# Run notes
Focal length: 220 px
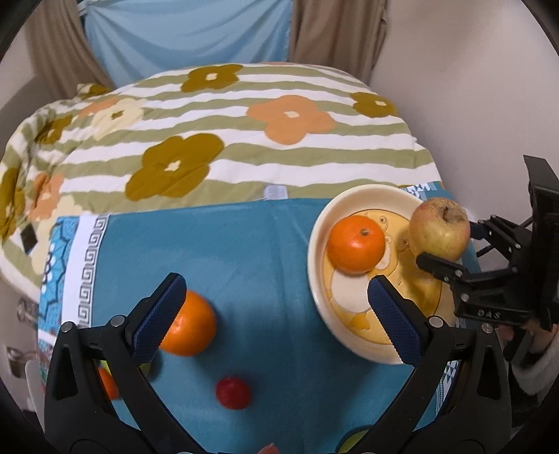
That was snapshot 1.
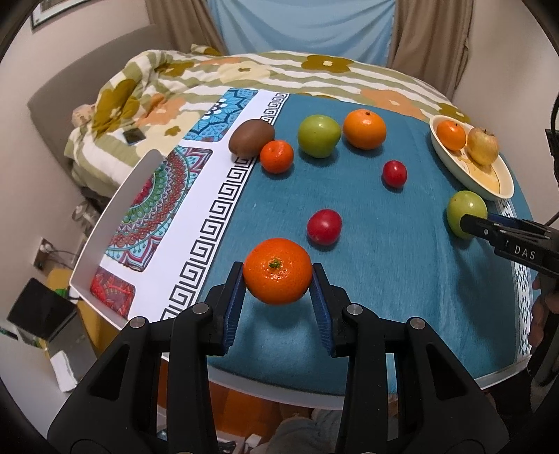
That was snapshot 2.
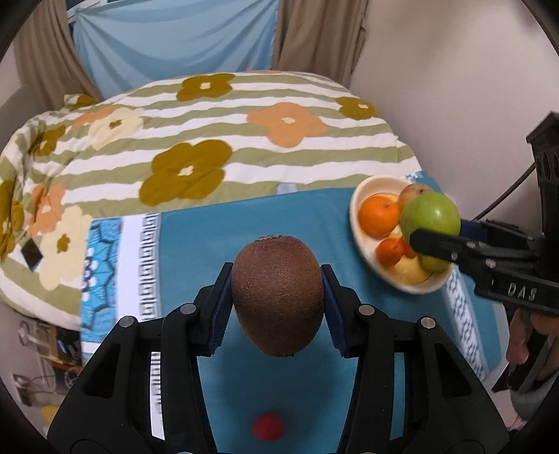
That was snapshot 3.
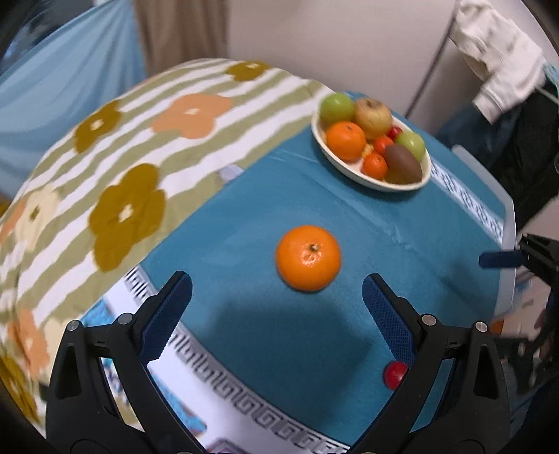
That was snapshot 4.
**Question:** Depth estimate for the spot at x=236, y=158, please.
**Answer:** approx. 21.7 inches

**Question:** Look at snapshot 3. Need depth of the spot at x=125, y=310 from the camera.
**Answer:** approx. 7.5 inches

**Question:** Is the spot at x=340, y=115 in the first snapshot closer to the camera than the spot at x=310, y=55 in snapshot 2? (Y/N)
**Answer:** Y

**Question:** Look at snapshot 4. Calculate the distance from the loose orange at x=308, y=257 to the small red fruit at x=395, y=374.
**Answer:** approx. 6.0 inches

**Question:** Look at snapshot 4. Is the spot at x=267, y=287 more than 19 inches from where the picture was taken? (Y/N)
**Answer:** N

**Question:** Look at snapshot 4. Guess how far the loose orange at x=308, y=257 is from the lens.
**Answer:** approx. 6.8 inches

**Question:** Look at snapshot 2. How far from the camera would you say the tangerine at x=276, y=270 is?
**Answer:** approx. 3.9 inches

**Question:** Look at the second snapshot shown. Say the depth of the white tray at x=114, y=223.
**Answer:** approx. 7.5 inches

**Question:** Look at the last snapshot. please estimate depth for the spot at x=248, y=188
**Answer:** approx. 10.4 inches

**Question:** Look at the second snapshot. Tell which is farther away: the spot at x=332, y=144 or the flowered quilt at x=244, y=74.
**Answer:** the flowered quilt at x=244, y=74

